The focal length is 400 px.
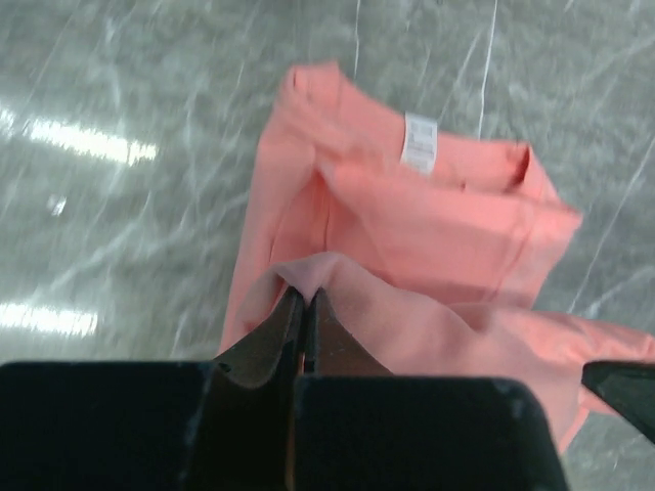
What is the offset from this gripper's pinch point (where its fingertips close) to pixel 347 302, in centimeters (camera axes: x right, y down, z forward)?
(1.6, 0.7, 3.6)

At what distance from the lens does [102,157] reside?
199 mm

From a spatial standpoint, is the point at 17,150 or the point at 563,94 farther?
the point at 563,94

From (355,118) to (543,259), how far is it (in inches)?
7.28

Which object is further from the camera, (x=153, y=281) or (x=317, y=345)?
(x=153, y=281)

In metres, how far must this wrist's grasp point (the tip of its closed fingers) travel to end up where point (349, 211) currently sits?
0.102

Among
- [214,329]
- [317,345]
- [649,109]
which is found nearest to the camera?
[317,345]

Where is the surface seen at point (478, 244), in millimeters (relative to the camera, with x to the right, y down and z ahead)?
(106, -2, 277)

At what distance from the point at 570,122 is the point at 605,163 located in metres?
0.054

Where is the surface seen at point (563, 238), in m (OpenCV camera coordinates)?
(0.186, -0.007, 0.311)

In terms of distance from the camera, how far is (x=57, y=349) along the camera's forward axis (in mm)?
207

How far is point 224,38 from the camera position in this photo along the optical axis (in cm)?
21.0

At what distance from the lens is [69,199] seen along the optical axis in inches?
7.77

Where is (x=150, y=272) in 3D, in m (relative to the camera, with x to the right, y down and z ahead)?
(-0.095, 0.013, 0.217)

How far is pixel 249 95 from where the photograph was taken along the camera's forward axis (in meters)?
0.219

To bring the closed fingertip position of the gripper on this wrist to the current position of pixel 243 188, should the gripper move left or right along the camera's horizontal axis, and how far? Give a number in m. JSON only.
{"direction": "left", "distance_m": 0.041}

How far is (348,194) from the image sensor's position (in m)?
0.236

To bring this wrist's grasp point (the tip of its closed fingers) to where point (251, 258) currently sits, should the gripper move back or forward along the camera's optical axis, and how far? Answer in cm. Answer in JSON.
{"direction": "forward", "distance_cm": 7.5}

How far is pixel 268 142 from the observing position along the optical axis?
219mm

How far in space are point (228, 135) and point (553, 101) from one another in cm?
24.1

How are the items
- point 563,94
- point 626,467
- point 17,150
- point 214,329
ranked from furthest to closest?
point 626,467, point 563,94, point 214,329, point 17,150

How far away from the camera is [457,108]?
0.268 m

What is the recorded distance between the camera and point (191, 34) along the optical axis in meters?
0.204

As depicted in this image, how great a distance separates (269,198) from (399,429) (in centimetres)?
19.9

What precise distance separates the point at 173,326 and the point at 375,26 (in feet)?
0.696

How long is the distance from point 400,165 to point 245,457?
0.216 m

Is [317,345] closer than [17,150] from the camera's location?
Yes
